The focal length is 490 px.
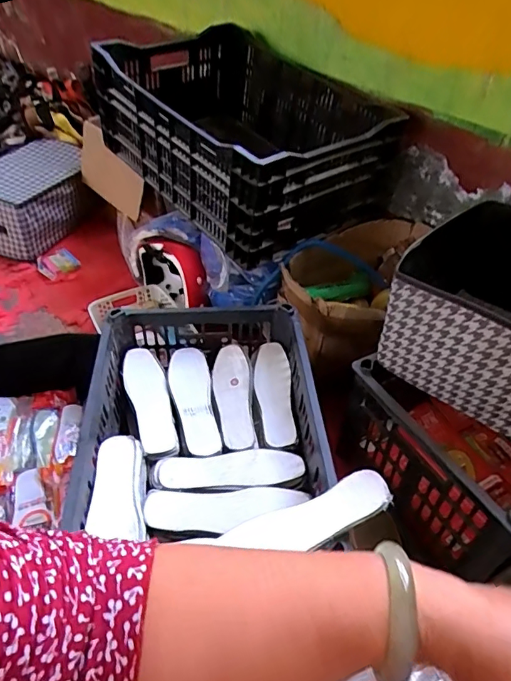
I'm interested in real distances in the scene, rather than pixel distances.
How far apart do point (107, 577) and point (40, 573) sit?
0.041m

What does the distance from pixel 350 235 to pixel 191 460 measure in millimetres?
620

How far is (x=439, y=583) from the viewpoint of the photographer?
275 mm

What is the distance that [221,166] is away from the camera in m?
0.923

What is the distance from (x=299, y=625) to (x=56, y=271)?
4.644ft

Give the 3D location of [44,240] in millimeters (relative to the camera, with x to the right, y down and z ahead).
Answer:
(-686, -327, 1588)

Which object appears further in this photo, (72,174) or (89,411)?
(72,174)

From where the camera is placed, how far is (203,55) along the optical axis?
1.190m

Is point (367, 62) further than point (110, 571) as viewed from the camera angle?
Yes

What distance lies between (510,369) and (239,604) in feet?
1.648

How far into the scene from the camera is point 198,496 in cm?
72.0

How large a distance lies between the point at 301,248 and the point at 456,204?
345 mm

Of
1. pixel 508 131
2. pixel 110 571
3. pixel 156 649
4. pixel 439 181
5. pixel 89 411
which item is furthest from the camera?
pixel 439 181

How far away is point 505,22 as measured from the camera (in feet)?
2.845

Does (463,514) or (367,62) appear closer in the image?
(463,514)

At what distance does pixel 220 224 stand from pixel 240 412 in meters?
0.426

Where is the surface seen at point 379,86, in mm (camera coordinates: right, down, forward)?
(260, -534, 1052)

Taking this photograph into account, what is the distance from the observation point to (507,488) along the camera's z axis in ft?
2.789

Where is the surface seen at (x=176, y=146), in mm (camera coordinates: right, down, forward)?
(-157, -388, 986)

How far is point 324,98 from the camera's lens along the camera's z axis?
1.162 metres

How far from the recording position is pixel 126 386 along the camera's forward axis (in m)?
0.863

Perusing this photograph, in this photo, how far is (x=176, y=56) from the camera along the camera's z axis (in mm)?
1210

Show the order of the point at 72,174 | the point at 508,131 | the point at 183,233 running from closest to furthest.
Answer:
1. the point at 508,131
2. the point at 183,233
3. the point at 72,174
